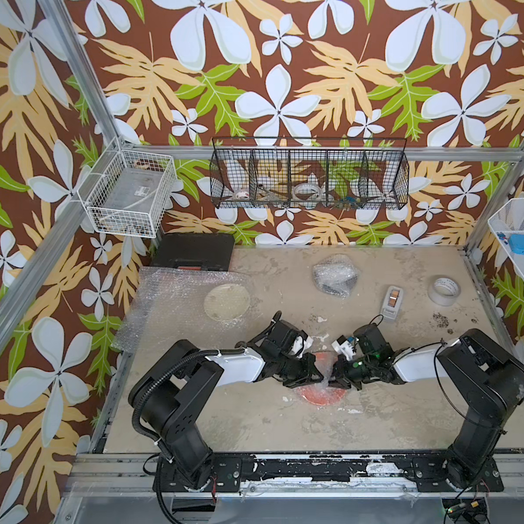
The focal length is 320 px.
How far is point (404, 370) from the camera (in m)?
0.685
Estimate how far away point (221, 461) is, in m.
0.771
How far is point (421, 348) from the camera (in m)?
0.659
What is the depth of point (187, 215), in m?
1.144
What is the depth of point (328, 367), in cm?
85.9
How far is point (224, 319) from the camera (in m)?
0.995
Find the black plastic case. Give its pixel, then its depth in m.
(202, 251), 1.210 m
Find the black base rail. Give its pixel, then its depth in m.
(297, 472), 0.765 m
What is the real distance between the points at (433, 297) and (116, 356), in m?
1.016
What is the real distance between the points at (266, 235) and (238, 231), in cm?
10.7
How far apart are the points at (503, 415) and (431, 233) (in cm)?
85.0
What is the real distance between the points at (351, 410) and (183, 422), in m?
0.512
